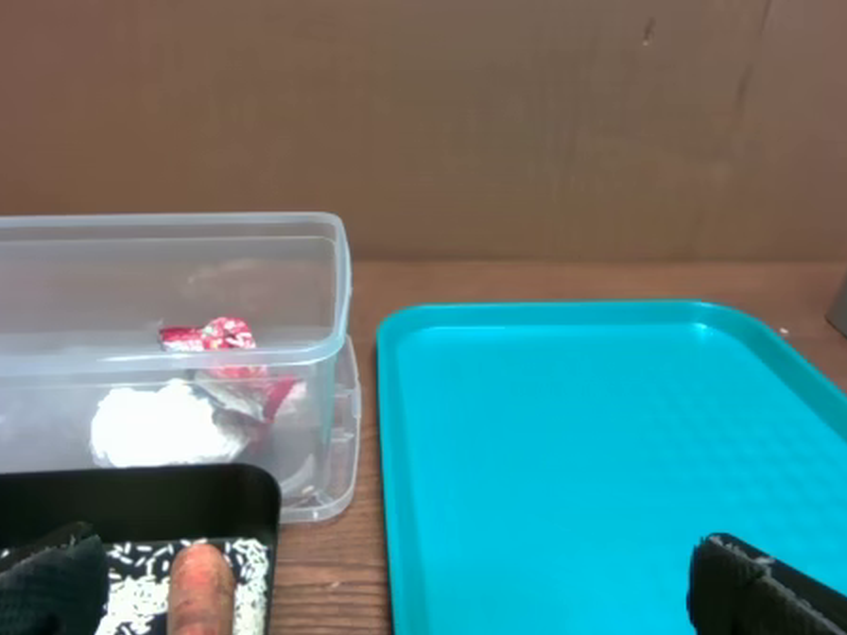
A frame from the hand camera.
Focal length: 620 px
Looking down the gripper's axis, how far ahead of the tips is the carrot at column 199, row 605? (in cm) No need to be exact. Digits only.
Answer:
10
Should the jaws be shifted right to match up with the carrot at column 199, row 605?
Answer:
no
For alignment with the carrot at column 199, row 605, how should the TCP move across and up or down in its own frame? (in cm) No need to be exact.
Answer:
left by 8, down by 13
